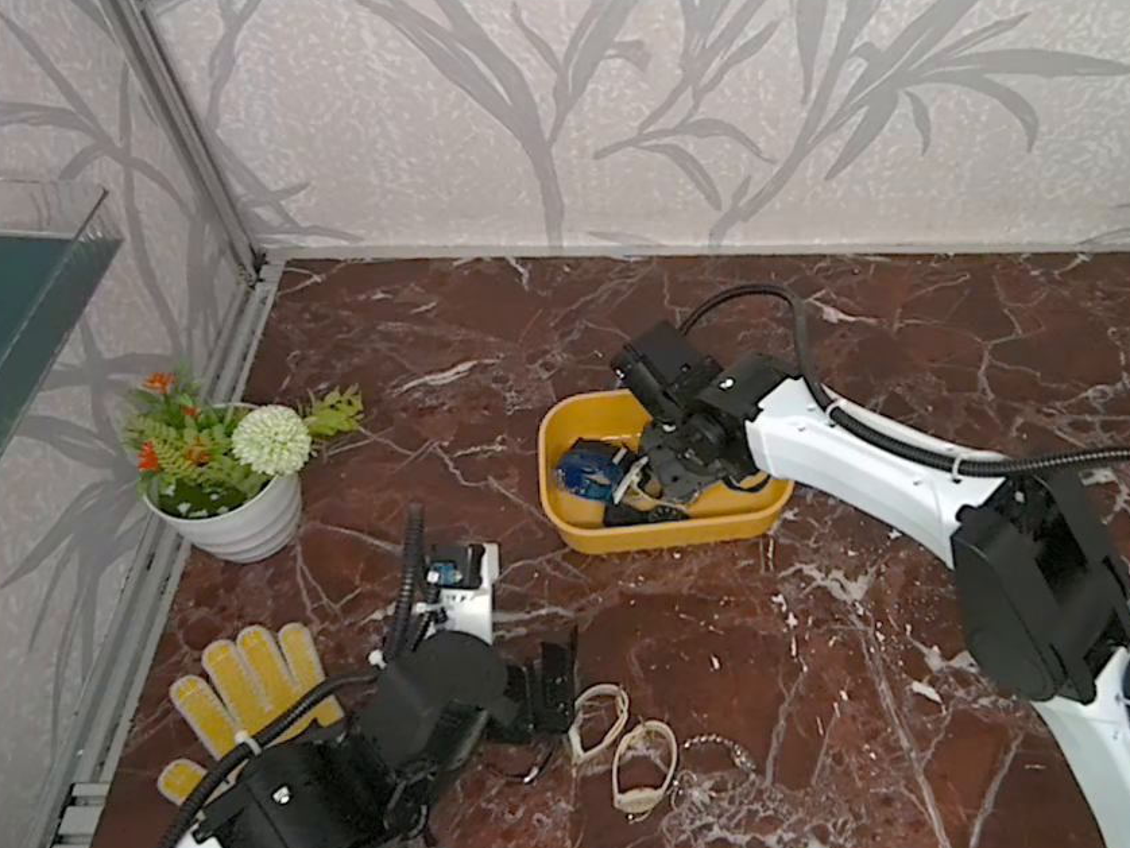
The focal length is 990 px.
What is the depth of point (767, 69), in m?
1.080
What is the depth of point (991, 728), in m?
0.866
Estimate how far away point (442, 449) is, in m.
1.050
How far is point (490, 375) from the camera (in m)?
1.117
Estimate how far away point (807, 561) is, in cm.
97.1
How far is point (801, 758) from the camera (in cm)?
85.2
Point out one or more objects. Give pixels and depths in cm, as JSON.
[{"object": "silver chain bracelet watch", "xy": [742, 756], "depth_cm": 84.4}, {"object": "potted artificial flower plant", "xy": [228, 484], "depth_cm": 90.1}]
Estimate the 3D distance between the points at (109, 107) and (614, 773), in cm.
80.7
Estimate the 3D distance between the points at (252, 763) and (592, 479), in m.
0.477
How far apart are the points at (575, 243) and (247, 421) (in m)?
0.505
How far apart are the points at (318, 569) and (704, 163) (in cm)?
61.5
